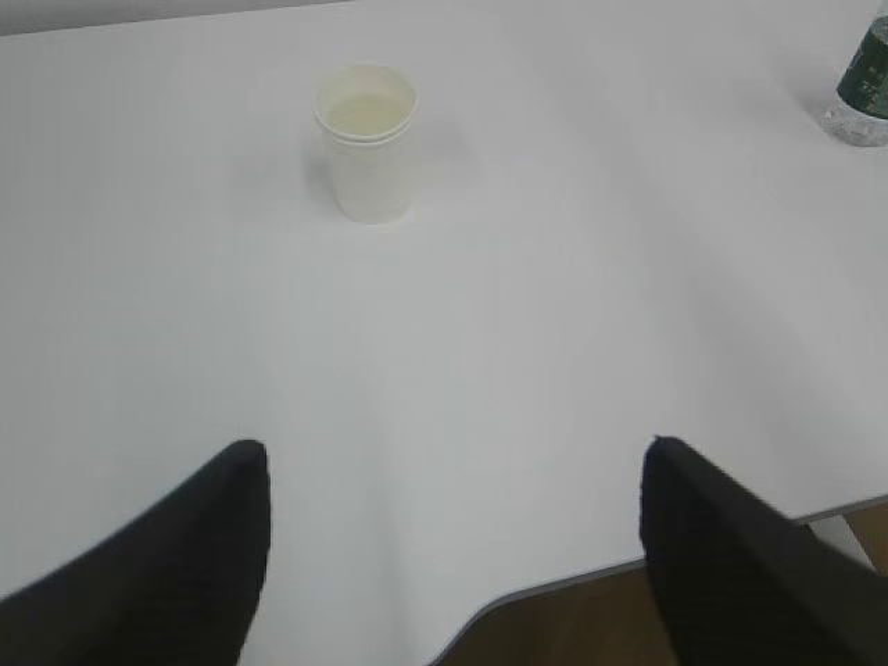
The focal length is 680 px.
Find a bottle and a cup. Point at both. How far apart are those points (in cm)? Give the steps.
Bottle: at (855, 118), depth: about 53.2 cm
Cup: at (365, 104), depth: about 46.2 cm
Difference in the image plane: about 37.1 cm
Depth difference = 53.2 - 46.2 = 7.0 cm
Straight-line distance = sqrt(difference in the image plane^2 + depth difference^2) = sqrt(37.1^2 + 7.0^2) = 37.8 cm
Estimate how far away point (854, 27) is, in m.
0.649
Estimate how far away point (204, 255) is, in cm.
46.2
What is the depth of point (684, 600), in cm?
9.6
